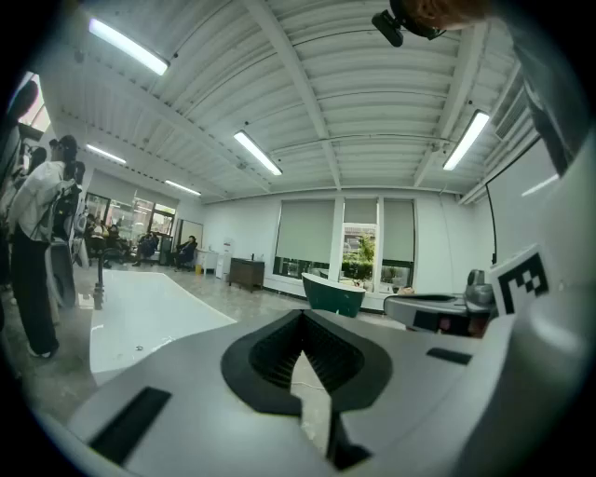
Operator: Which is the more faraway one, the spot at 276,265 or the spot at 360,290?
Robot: The spot at 276,265 is farther.
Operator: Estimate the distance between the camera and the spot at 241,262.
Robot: Its depth is about 3.41m.
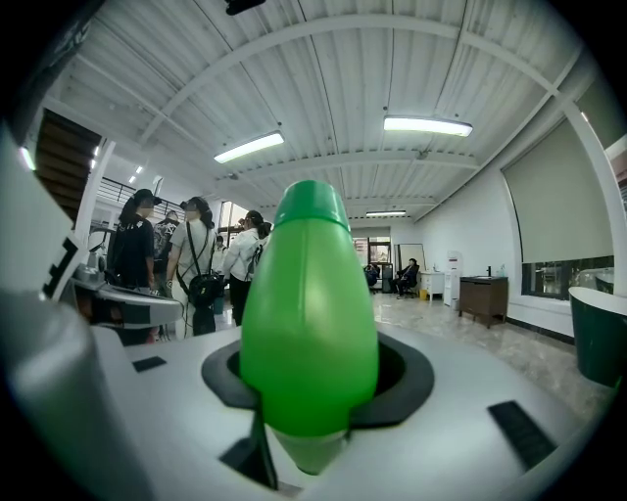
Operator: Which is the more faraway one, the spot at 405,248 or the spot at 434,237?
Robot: The spot at 405,248 is farther.
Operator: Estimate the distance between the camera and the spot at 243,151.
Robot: Its depth is about 1.82m.
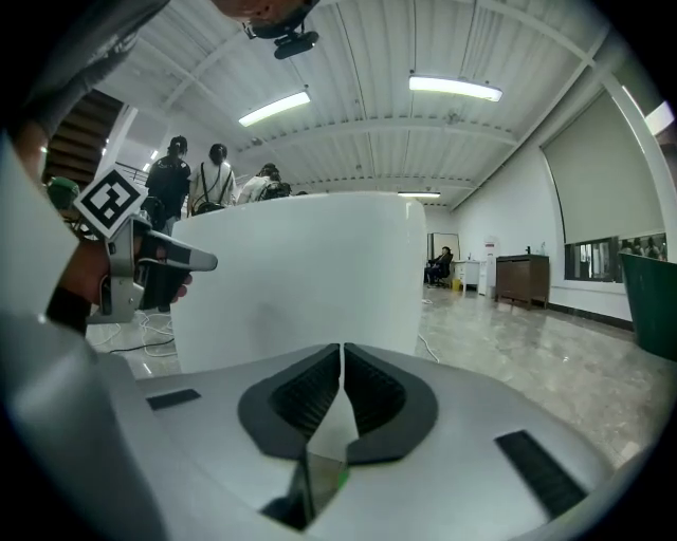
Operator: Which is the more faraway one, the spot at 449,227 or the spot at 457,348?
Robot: The spot at 449,227 is farther.
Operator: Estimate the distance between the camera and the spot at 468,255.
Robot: Its depth is about 3.91m.
